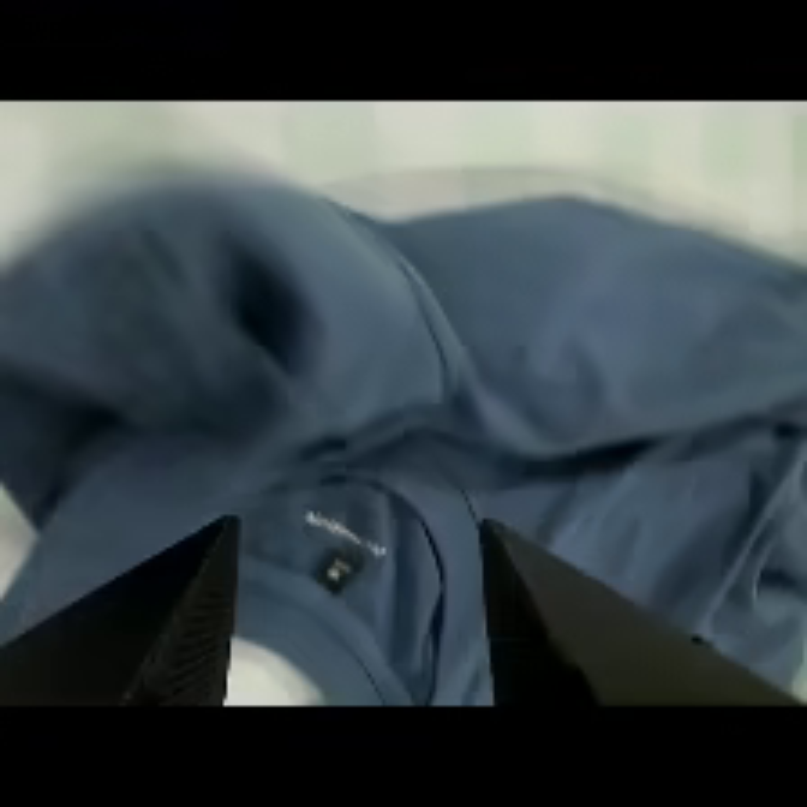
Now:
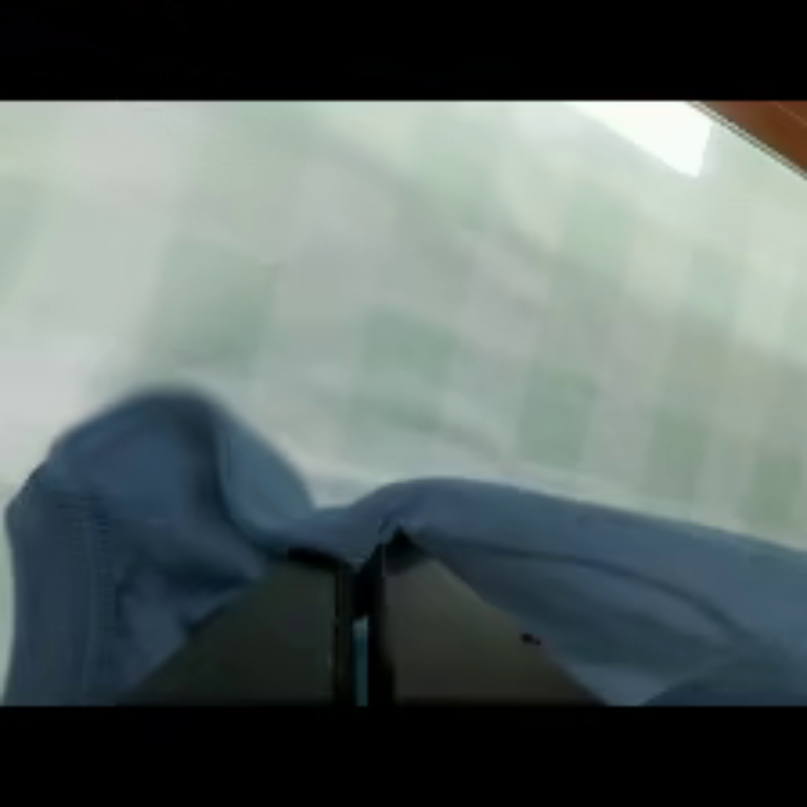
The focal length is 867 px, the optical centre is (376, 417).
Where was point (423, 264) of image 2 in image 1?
out of view
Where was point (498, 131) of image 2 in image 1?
out of view
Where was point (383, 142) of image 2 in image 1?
out of view
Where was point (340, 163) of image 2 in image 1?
out of view
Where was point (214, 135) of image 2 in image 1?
out of view
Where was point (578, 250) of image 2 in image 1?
out of view
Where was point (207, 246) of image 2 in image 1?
out of view
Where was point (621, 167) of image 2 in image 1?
out of view
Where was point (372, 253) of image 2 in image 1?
out of view
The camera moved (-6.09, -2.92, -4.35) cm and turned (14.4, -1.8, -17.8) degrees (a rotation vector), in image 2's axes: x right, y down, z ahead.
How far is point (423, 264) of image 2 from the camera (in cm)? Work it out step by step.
In image 1: out of view, so can't triangulate
Depth: about 31.5 cm
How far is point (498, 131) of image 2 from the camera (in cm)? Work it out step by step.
In image 1: out of view, so can't triangulate
Depth: about 32.9 cm
